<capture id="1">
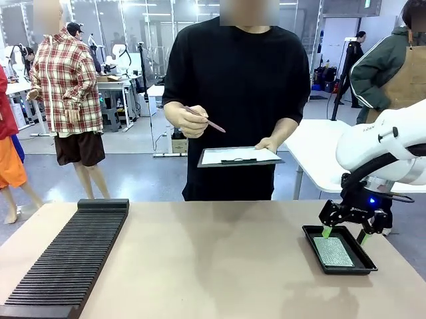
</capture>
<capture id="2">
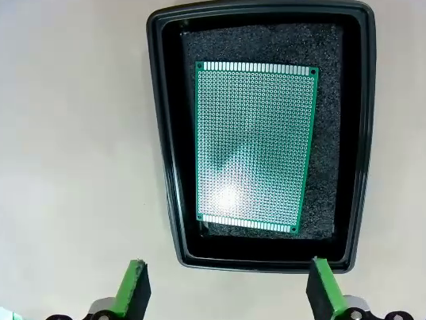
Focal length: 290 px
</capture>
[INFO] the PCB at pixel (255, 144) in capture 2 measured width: 8 cm
